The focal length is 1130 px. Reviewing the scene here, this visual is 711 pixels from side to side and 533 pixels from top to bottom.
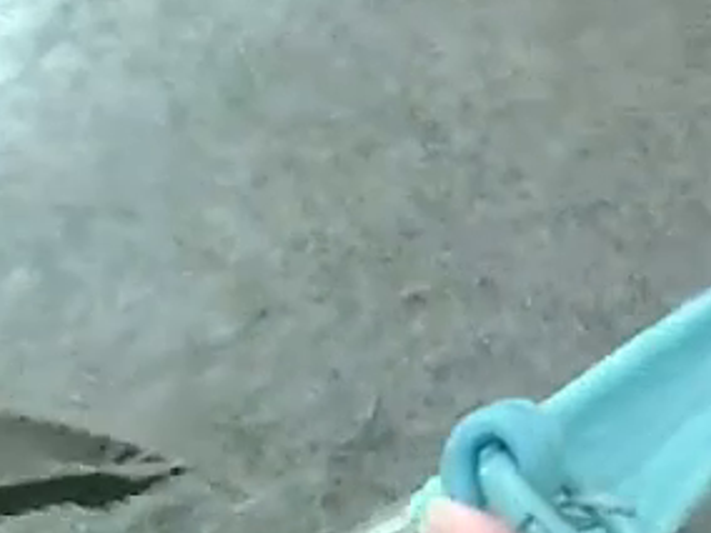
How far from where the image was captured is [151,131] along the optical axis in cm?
43.3

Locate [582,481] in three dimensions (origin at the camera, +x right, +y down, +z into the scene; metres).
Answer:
(0.026, 0.025, 0.126)

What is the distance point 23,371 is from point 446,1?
22.7cm

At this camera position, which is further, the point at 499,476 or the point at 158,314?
the point at 158,314

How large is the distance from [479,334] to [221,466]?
0.102m

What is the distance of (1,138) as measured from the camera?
0.425 meters

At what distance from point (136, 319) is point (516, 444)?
29.1 cm

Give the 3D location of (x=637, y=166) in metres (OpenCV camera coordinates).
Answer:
(0.113, -0.041, 0.452)

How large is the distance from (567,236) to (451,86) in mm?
79

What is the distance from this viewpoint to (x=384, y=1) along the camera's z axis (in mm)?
480

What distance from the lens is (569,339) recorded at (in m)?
0.408

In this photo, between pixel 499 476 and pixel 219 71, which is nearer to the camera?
pixel 499 476

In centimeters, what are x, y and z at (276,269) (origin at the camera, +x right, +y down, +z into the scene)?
(-2.7, 0.1, 41.0)

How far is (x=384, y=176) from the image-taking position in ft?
1.433

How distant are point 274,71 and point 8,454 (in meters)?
0.258

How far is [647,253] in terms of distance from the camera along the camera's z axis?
43.0 cm

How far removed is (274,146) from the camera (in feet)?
1.435

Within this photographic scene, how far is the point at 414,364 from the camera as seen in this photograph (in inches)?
15.63

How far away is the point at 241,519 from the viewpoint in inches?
14.37

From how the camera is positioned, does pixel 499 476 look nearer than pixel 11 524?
Yes

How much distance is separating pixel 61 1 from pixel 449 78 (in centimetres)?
14.5
